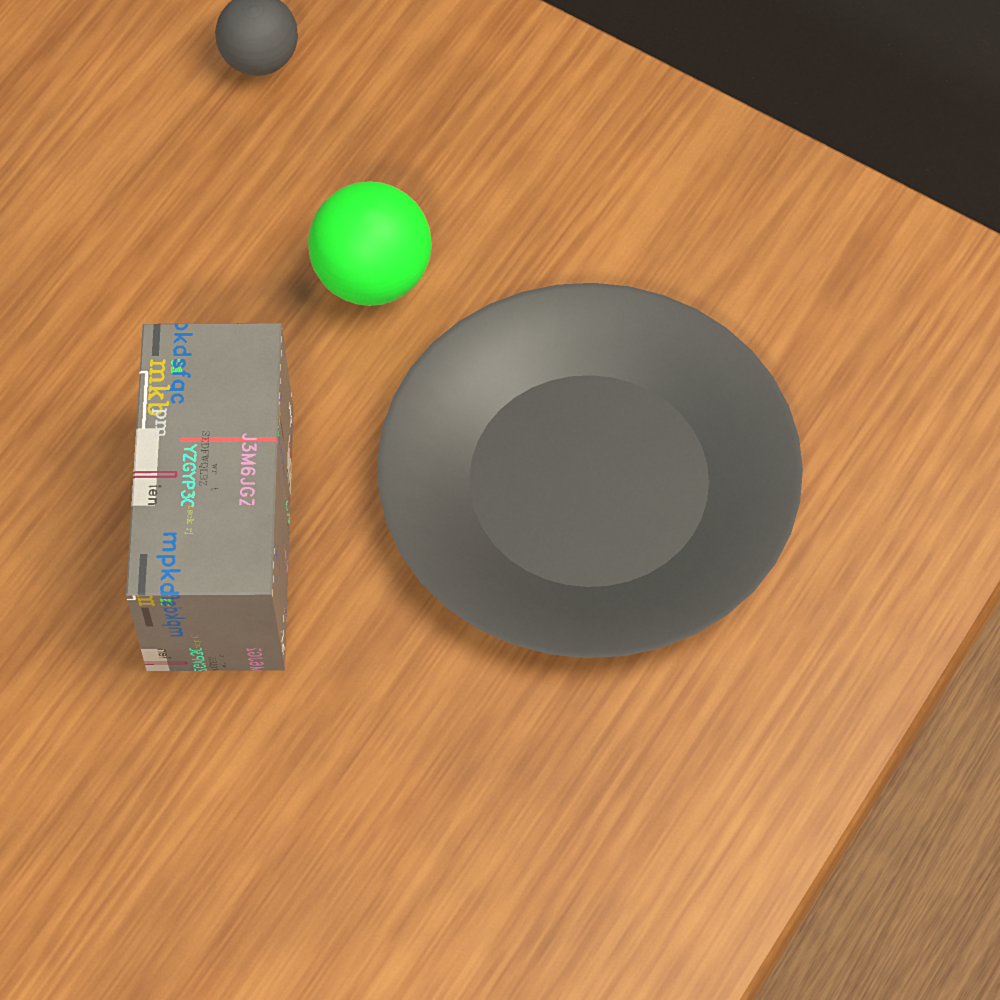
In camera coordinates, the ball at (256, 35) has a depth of 1.39m.
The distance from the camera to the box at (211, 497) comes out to 1.23m.
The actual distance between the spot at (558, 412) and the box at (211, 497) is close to 0.18m.
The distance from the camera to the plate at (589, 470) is 1.32m.
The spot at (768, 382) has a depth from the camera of 1.32m.
